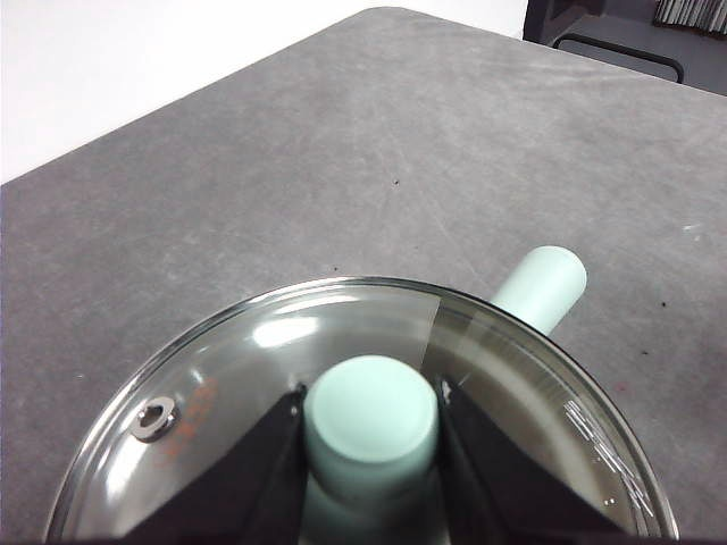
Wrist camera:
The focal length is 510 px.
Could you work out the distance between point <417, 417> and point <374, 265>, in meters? 0.295
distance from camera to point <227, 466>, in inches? 3.6
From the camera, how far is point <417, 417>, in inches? 4.4
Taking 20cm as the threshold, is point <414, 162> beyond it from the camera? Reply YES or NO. YES.
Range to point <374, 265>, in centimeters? 40.5
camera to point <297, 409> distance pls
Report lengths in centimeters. 11.2
